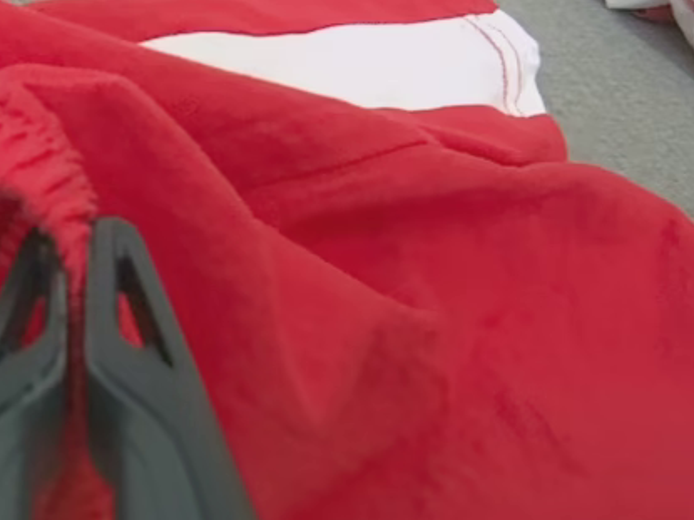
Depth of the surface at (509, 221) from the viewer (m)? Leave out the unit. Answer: 0.230
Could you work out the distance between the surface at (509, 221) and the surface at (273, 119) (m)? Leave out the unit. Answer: 0.078
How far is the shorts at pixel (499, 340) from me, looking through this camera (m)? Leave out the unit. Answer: 0.220
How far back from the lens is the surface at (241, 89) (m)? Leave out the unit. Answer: 0.173
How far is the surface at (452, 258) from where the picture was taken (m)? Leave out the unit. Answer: 0.219
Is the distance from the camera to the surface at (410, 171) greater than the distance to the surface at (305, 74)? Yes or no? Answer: no
